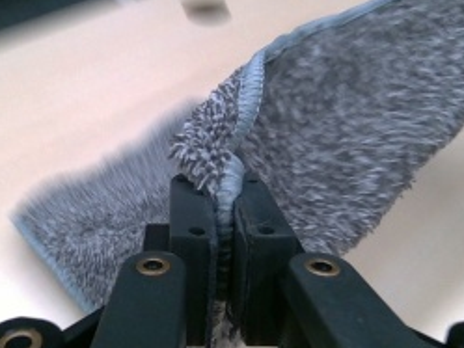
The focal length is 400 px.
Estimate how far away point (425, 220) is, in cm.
24.2
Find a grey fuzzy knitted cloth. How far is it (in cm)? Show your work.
Pixel: (353, 97)
Opposite edges: (261, 51), (372, 228)
Apparent size = √((372 − 261)² + (228 − 51)²) = 209 px
Physical size ≈ 8.4 cm
Depth = focal length × physical size ÷ apparent size = 400 × 8.4 ÷ 209 = 16.1 cm
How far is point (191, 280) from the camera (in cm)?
8.2
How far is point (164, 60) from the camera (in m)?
0.368
